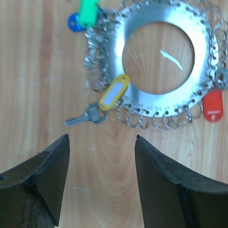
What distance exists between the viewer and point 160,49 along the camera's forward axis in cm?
25.2

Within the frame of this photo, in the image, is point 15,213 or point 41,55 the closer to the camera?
point 15,213

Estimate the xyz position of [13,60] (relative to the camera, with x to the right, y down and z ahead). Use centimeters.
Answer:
(-12.8, -6.8, 25.4)

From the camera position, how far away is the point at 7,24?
25.3 centimetres

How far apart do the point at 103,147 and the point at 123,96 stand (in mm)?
69

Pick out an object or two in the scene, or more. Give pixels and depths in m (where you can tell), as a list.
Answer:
- yellow-tagged key (114, 92): 0.238 m
- green tag (88, 11): 0.242 m
- red tag (212, 106): 0.249 m
- keyring (203, 47)

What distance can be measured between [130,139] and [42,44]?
0.530 ft

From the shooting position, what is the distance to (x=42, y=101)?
255mm

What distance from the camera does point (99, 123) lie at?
0.835ft

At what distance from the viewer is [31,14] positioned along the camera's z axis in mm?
252

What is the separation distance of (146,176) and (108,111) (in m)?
0.154

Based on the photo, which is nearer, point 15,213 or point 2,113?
point 15,213

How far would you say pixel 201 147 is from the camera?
0.254 metres

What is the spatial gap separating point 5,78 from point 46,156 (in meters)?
0.198

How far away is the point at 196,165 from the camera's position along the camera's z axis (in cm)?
25.5

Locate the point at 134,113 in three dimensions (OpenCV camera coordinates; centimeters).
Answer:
(2.4, -0.1, 25.4)

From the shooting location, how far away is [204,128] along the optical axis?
0.253 meters
